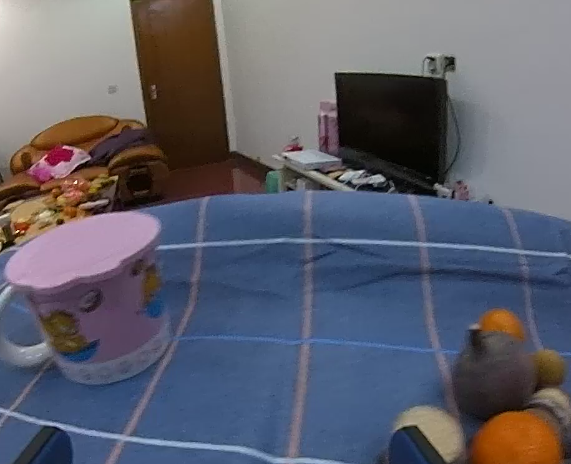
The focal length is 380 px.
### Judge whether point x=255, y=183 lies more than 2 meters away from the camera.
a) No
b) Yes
b)

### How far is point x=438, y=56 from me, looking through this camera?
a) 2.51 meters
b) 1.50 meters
b)

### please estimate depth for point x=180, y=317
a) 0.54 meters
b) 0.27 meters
b)

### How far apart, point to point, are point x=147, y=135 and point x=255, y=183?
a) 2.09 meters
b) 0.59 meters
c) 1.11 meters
c)

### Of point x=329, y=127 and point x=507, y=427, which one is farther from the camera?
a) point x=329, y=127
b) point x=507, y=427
a)

